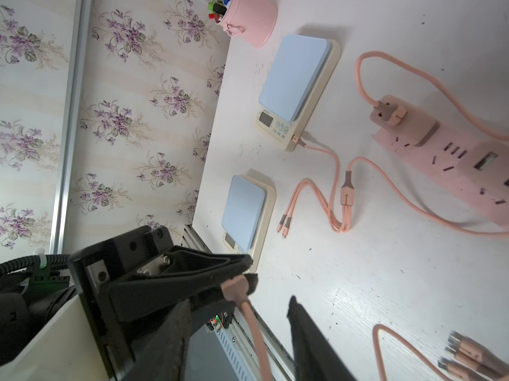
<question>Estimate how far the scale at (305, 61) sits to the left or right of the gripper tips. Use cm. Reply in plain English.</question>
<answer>The off-center distance of the scale at (305, 61) from the gripper centerline is 11.1 cm right.</answer>
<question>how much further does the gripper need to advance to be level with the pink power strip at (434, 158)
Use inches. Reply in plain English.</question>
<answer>Looking down the gripper's axis, the fingertips are behind the pink power strip at (434, 158) by 5.5 in.</answer>
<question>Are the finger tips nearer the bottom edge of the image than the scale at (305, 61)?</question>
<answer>Yes.</answer>
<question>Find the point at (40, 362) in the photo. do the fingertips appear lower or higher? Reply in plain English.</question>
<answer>The fingertips are higher in the photo.</answer>
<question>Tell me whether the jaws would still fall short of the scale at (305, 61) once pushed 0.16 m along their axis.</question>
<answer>Yes.</answer>
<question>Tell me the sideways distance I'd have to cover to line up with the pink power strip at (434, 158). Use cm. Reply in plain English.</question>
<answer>Laterally, the pink power strip at (434, 158) lies away from the gripper tips by 18.9 cm right.</answer>
